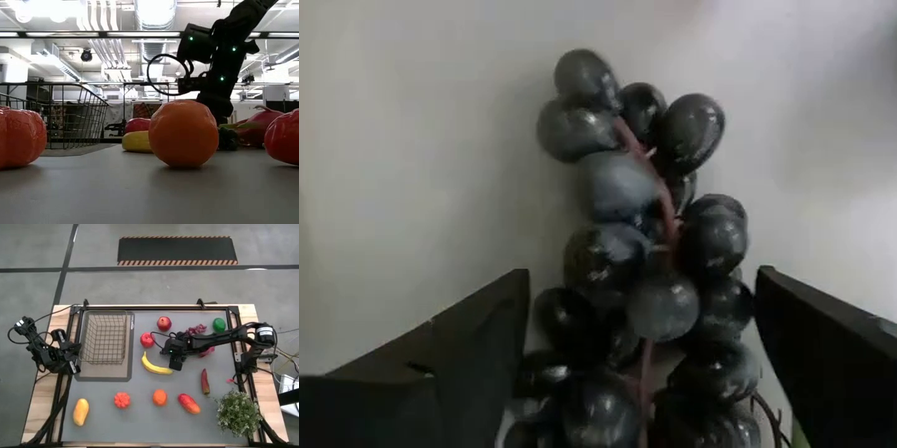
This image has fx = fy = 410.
distance gripper fingertips→the grapes at (x=639, y=260) (millimeters)? Just the number.
=> 14
